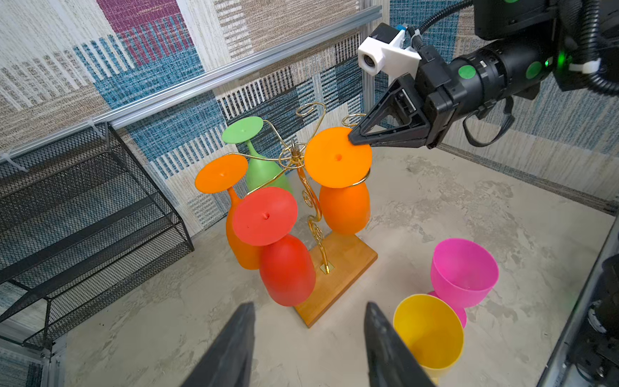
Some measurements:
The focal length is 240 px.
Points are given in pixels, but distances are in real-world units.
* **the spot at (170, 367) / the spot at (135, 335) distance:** 134 mm
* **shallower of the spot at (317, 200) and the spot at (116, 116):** the spot at (317, 200)
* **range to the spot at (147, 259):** 658 mm
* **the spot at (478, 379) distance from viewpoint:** 412 mm
